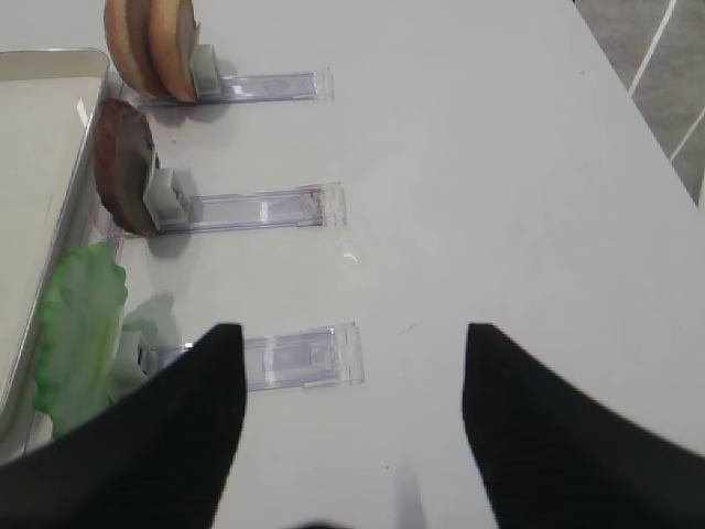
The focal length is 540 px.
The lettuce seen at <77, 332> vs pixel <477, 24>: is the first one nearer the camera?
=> yes
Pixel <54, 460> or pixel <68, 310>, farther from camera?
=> pixel <68, 310>
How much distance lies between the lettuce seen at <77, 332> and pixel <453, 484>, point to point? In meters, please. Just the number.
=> 0.193
